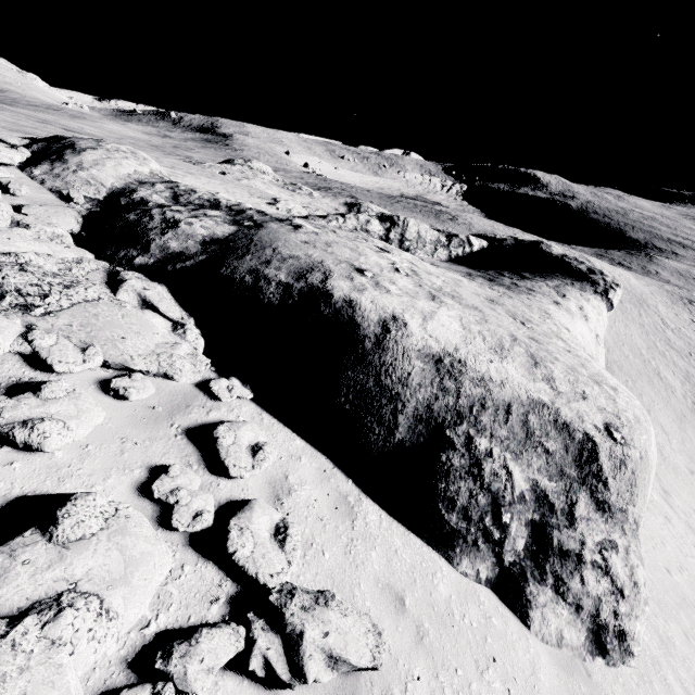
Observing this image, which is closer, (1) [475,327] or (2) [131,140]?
(1) [475,327]

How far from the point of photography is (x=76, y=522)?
318 cm

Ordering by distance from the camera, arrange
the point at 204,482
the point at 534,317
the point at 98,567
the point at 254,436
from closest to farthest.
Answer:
1. the point at 98,567
2. the point at 204,482
3. the point at 254,436
4. the point at 534,317

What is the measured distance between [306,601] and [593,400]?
22.0ft

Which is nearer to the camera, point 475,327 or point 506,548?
point 506,548

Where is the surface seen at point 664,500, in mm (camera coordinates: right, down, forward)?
(15457, 7450, 16969)

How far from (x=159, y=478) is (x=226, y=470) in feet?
2.67

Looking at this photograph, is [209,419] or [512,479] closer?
[209,419]

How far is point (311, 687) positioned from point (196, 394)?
4.04 metres

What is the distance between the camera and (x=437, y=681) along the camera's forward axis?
4000 millimetres

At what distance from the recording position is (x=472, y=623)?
15.9 ft

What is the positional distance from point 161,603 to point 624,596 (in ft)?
23.4

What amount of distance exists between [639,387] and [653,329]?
17378 mm

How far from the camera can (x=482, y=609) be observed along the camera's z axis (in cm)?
514

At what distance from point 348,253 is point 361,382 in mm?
3779

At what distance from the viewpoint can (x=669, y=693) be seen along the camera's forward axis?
5820mm

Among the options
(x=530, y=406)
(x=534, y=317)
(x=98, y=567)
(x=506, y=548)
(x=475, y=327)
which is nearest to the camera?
(x=98, y=567)

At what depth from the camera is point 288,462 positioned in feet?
18.1

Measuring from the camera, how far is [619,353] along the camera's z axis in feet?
110

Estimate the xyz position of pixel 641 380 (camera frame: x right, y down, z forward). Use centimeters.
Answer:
(2689, 303, 3181)

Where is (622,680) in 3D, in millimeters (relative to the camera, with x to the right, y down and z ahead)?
(4345, 5253, 5484)

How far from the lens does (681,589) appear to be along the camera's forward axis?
957 centimetres

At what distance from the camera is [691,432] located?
29.1m
